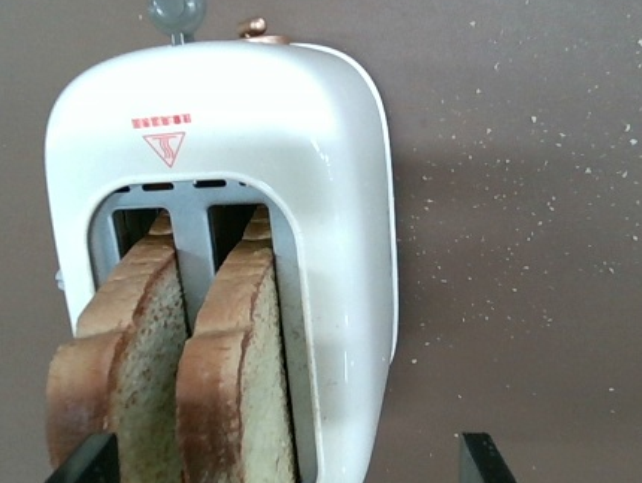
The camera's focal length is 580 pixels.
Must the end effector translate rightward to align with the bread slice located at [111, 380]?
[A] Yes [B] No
[B] No
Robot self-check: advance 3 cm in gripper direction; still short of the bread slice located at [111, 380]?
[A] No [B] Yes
[A] No
